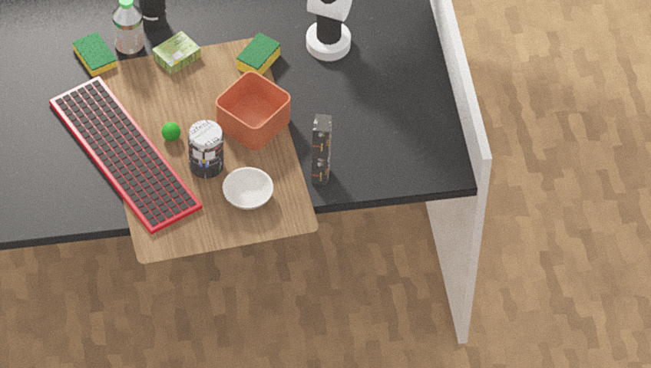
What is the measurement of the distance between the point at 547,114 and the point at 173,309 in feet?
3.714

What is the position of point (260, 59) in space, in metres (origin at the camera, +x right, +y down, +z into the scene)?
(-0.146, -0.281, 4.963)

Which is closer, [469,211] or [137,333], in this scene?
[469,211]

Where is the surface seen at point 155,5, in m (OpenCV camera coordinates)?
(-0.385, -0.404, 4.990)

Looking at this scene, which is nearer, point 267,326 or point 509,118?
point 267,326

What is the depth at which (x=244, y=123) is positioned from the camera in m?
4.801

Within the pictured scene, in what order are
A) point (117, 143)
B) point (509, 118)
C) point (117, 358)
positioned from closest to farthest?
point (117, 143)
point (117, 358)
point (509, 118)

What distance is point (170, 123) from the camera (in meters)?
4.840

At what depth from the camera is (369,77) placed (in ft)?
16.378

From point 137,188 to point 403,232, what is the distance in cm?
94.1

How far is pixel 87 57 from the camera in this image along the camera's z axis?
4.972 m

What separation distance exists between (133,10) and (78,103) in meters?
0.243

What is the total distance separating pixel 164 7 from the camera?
16.479 feet

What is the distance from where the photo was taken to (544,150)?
18.523 ft

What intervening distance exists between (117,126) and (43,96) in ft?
0.650

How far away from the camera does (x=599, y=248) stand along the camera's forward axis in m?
5.463

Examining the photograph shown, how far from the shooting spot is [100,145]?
483.1 cm
